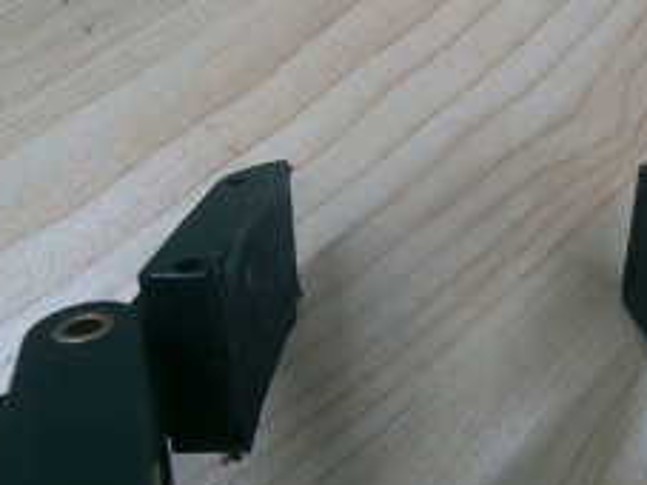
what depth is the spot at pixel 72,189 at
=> 12.4 cm
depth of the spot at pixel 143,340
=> 7.1 cm
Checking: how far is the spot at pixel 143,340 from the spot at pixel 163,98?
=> 7.3 cm
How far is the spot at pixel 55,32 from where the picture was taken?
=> 14.1 cm
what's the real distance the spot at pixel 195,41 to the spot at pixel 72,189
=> 4.0 cm
